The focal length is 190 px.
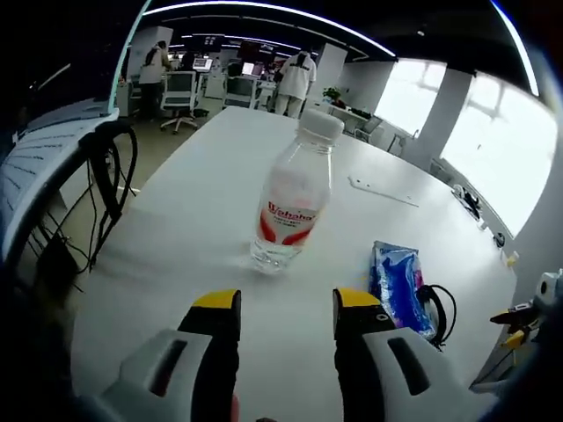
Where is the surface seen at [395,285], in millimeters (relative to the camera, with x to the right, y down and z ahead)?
(151, 105, 211)

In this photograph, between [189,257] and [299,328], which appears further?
[189,257]

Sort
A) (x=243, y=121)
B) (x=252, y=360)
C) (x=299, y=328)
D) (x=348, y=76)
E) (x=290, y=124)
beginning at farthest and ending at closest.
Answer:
(x=348, y=76) > (x=290, y=124) > (x=243, y=121) > (x=299, y=328) > (x=252, y=360)

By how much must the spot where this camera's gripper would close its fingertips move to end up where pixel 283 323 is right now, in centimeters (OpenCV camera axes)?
(-0.1, 7.0, 4.4)

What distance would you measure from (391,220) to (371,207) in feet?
0.187

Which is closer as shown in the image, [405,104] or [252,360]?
[252,360]

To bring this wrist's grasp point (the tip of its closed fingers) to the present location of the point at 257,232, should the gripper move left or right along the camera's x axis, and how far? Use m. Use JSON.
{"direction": "left", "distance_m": 0.026}

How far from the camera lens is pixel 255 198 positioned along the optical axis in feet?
1.024

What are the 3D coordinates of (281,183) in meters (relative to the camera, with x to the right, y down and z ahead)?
(-0.004, -0.019, 0.134)

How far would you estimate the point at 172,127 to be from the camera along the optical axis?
2.273m

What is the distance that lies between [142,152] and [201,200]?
7.123 feet

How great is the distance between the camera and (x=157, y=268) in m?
0.168

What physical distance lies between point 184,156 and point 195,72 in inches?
90.94

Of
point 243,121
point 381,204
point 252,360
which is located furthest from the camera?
point 243,121

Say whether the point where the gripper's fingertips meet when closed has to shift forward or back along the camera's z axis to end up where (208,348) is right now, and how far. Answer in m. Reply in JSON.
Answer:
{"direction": "back", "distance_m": 0.072}

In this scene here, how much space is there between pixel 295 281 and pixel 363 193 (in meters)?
0.325

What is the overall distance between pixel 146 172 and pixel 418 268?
2016 millimetres

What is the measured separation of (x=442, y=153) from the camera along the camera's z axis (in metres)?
2.031

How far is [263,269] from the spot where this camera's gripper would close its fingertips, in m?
0.086

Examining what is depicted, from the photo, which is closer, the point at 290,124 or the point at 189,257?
the point at 189,257

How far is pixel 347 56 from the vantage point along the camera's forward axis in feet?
14.838

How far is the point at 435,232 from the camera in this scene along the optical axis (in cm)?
42.2

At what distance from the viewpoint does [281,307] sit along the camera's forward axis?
0.183 metres

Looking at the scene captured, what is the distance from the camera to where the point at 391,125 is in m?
3.166

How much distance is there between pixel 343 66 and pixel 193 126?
5.523 m

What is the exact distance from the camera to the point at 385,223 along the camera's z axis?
0.371 metres

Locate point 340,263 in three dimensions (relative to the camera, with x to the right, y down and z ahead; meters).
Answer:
(0.078, 0.078, 0.253)
